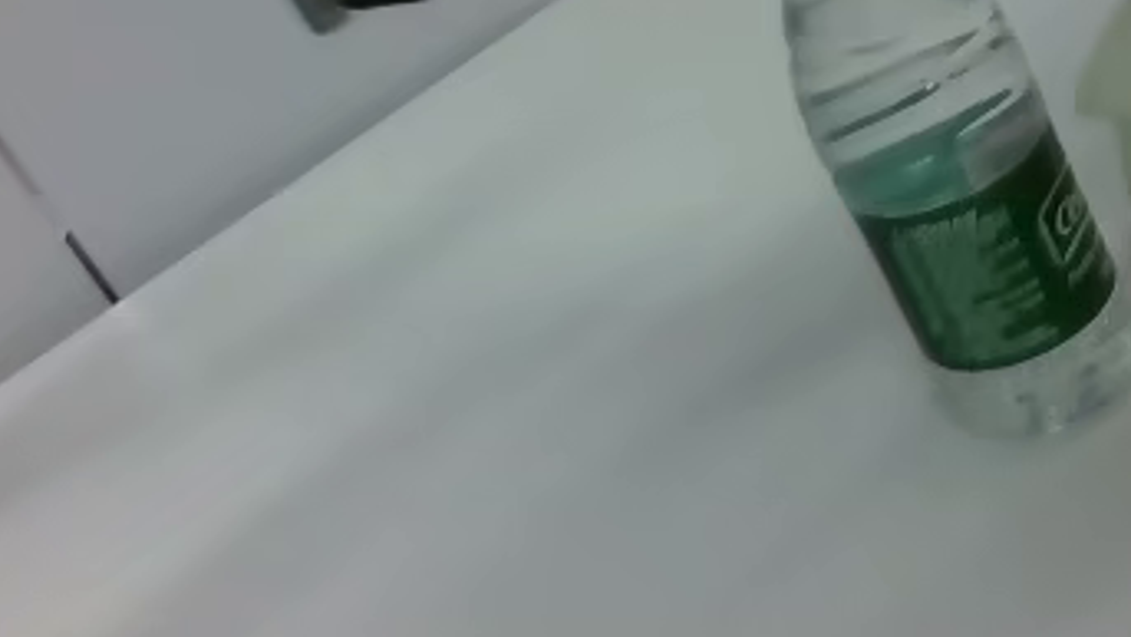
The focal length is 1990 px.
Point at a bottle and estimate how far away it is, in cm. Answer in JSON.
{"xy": [915, 84], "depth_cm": 50.0}
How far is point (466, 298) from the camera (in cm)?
77.6
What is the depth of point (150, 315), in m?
0.903
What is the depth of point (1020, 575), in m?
0.504
